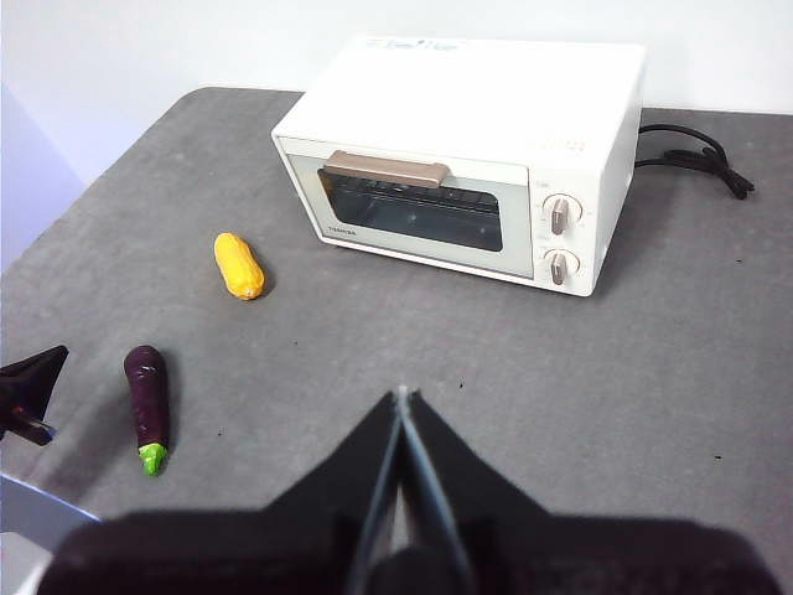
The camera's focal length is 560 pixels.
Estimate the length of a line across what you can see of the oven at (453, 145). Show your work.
Physical span ≈ 26.5 cm
Edges: (430, 264), (475, 40)
Span in pixels = √((475 - 430)² + (264 - 40)²) = 228 px
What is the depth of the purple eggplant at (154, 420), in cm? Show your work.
Physical span ≈ 14.8 cm
Edges: (141, 346), (162, 465)
Span in pixels = √((162 - 141)² + (465 - 346)²) = 121 px
Depth = focal length · physical span / span in pixels = 560 · 14.8 / 121 = 68.5 cm
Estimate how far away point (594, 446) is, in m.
0.540
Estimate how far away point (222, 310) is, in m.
0.745
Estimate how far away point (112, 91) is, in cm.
128.2
